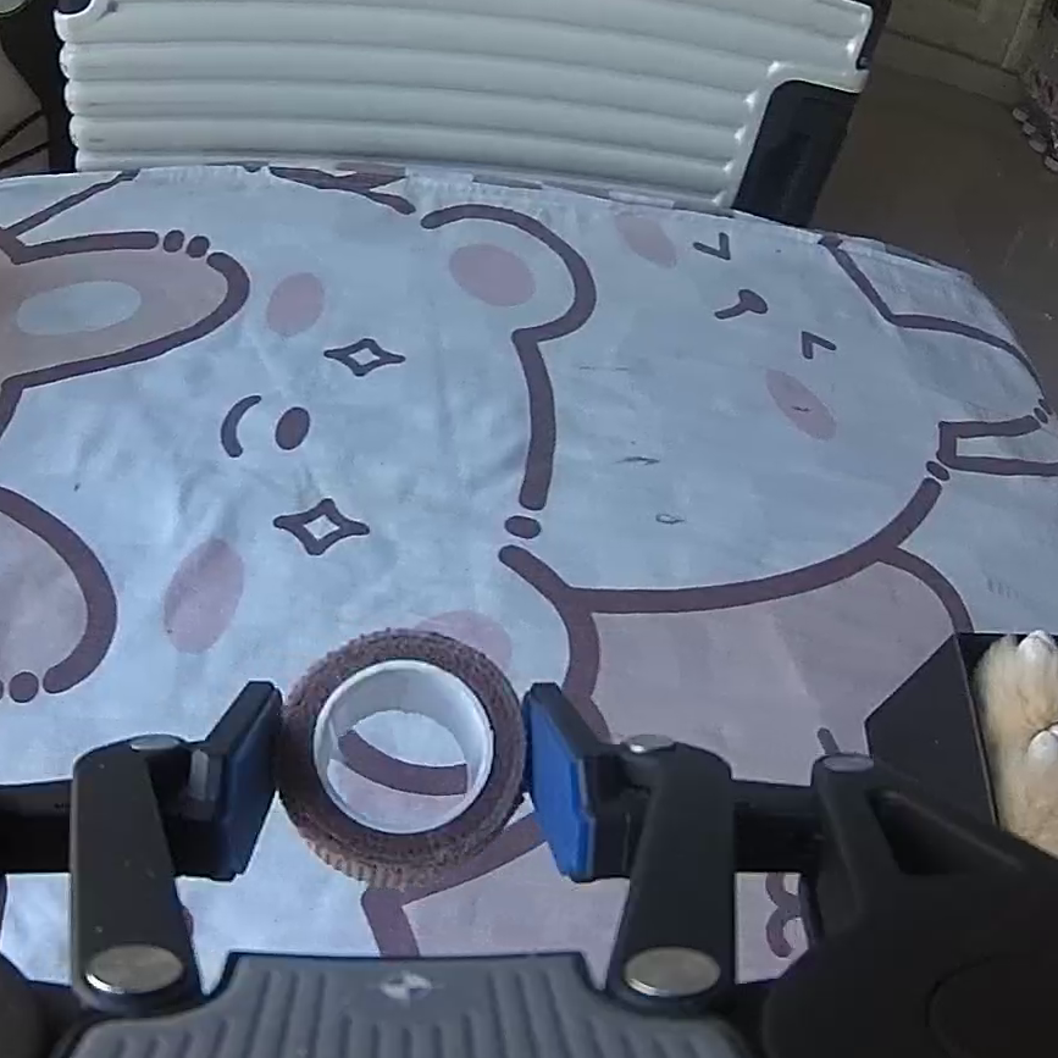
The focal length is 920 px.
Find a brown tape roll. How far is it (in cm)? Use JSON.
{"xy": [341, 838], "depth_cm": 13.9}
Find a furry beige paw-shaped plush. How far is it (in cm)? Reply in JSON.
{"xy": [1046, 718], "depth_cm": 24.8}
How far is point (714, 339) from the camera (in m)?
0.449
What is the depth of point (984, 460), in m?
0.421
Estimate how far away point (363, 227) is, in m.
0.467
